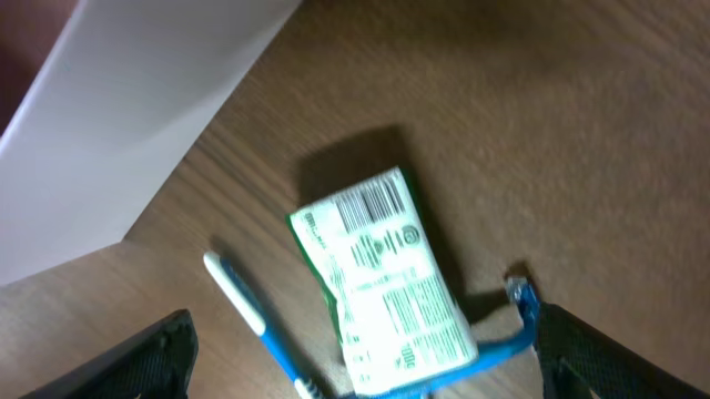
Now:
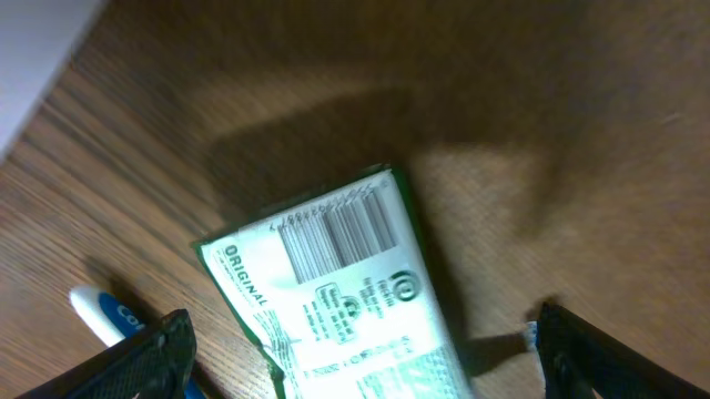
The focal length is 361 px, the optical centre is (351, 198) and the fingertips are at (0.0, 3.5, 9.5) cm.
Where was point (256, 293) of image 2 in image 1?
[322, 241]
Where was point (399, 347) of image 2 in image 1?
[408, 273]
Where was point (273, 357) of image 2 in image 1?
[330, 288]
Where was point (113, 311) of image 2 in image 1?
[228, 269]
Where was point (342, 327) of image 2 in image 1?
[373, 259]
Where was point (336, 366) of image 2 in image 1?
[370, 284]
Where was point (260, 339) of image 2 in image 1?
[322, 276]
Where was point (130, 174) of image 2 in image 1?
[244, 182]
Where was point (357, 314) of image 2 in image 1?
[381, 251]
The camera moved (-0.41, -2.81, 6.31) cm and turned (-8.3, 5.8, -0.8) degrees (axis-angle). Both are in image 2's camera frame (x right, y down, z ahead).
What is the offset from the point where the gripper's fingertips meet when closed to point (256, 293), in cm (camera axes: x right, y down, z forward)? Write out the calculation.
Match in image 1: (322, 241)
Lens distortion: small
With the camera's turn undone = (322, 241) rotated by (8.3, -5.8, 0.8) degrees = (285, 188)
Shift in y = 188 - 293 = -105 px
Pixels from centre = 188 - 198 = -10 px
Depth = (focal length * move down - pixels from centre * move ahead) / shift = (361 * (-2.81) - (-10) * 6.31) / (-105) = (-1014.41 - (-63.1)) / (-105) = -951.31 / (-105) = 9.1 cm
Right of the camera = (x - centre x) * depth / focal length = (256 - 351) * 9.1 / 361 = -2.4 cm
Down from the camera = (y - centre y) * depth / focal length = (293 - 198) * 9.1 / 361 = 2.4 cm
From the fingertips = (right, down, depth) - fingertips = (-2.4, 2.4, 9.1) - (0.0, 3.5, 9.5) = (-2.4, -1.1, -0.4) cm
Would the fingertips close on that exact spot? maybe
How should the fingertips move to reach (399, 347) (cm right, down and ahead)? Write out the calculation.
Match in image 1: (408, 273)
Lens distortion: small
With the camera's turn undone = (408, 273) rotated by (8.3, -5.8, 0.8) degrees = (370, 220)
Shift in y = 220 - 347 = -127 px
Pixels from centre = 220 - 198 = 22 px
Depth = (focal length * move down - pixels from centre * move ahead) / shift = (361 * (-2.81) - 22 * 6.31) / (-127) = (-1014.41 - 138.82) / (-127) = -1153.23 / (-127) = 9.1 cm
Right of the camera = (x - centre x) * depth / focal length = (399 - 351) * 9.1 / 361 = 1.2 cm
Down from the camera = (y - centre y) * depth / focal length = (347 - 198) * 9.1 / 361 = 3.8 cm
From the fingertips = (right, down, depth) - fingertips = (1.2, 3.8, 9.1) - (0.0, 3.5, 9.5) = (1.2, 0.3, -0.4) cm
Would the fingertips close on that exact spot? yes
